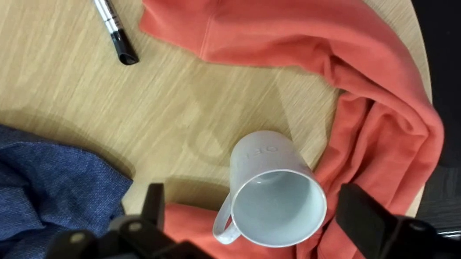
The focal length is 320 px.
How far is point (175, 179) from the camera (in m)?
0.436
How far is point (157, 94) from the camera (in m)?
0.390
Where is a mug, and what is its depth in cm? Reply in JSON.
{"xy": [259, 162], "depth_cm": 30.8}
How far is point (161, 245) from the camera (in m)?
0.102
